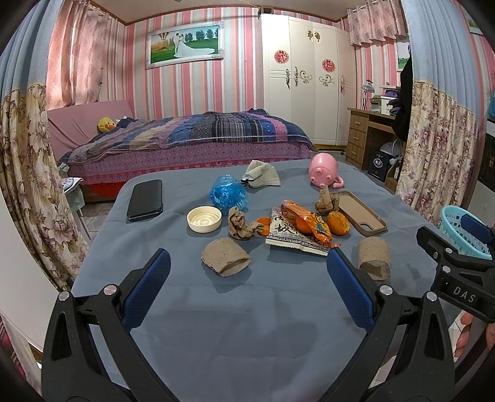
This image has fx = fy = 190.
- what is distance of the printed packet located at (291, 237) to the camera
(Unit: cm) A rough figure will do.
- 26 cm
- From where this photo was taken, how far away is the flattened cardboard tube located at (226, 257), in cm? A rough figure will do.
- 23 cm
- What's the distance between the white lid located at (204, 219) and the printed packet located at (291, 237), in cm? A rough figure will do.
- 16 cm
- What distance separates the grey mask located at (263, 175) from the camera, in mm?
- 464 mm
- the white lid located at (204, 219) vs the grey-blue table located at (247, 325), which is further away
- The white lid
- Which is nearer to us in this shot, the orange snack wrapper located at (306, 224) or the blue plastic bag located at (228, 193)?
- The orange snack wrapper
